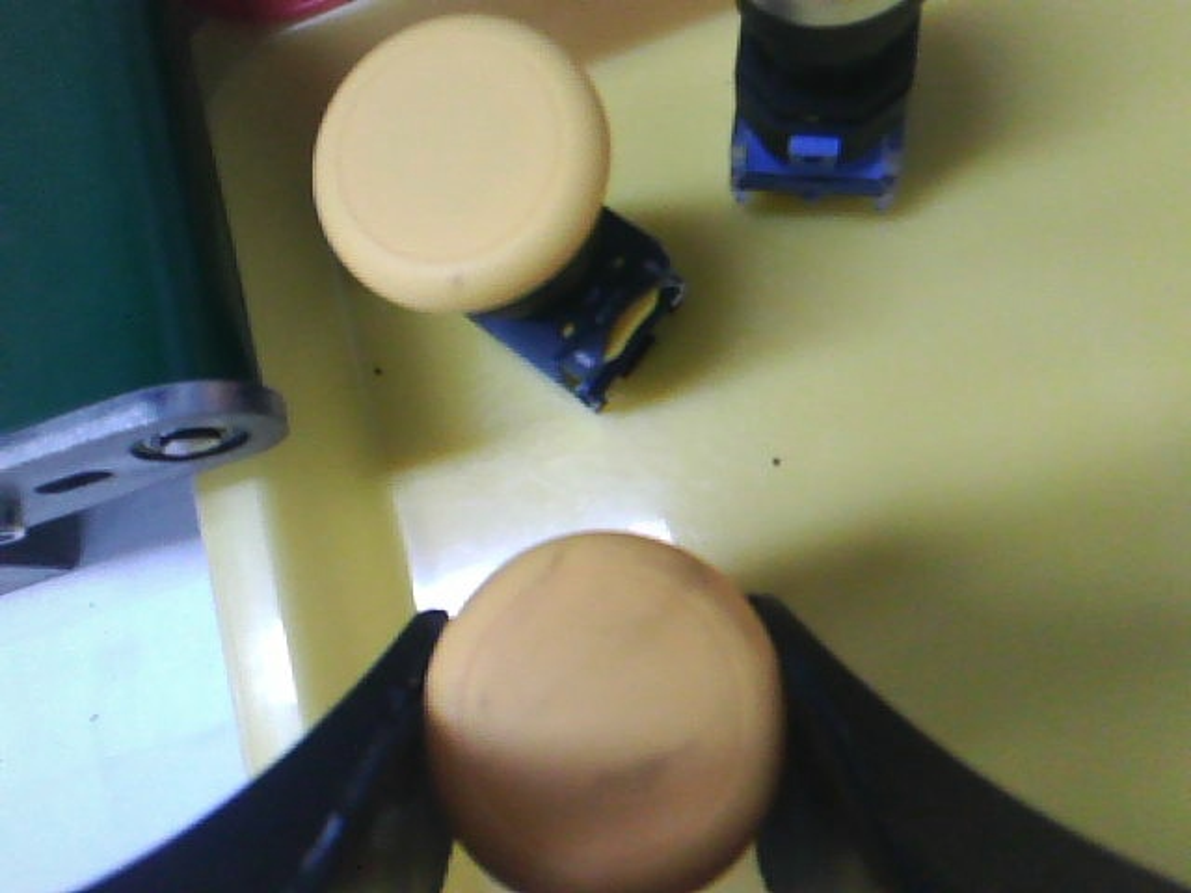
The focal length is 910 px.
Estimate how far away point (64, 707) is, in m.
0.198
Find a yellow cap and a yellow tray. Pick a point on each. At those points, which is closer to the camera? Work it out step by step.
Yellow cap: pixel (460, 153), depth ≈ 11.4 cm
Yellow tray: pixel (912, 417), depth ≈ 17.4 cm
Depths: 11.4 < 17.4
Closer to the camera: yellow cap
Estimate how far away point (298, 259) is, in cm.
18.4
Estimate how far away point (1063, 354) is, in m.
0.171
